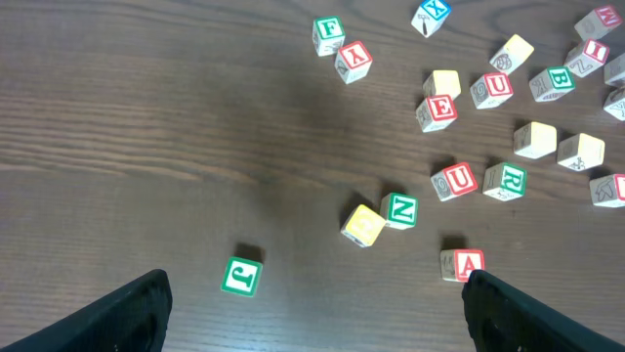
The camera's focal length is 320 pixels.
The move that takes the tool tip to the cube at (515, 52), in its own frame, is 243 millimeters to the right, 40 millimeters up and 339 millimeters forward.
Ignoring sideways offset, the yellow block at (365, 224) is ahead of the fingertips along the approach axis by 185 millimeters.
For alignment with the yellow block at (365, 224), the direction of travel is right.
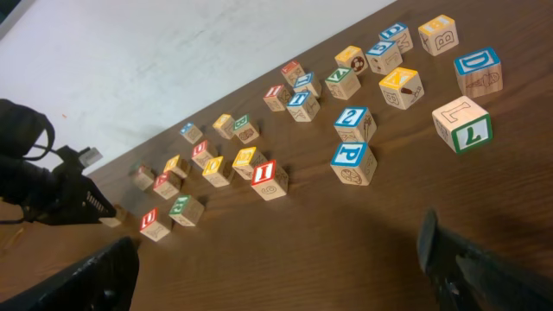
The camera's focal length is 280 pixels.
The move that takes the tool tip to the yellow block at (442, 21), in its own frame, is 196 millimeters to the right, 78 millimeters up and 290 millimeters forward.
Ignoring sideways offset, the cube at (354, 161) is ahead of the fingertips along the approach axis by 160 millimeters.
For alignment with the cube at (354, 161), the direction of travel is right.
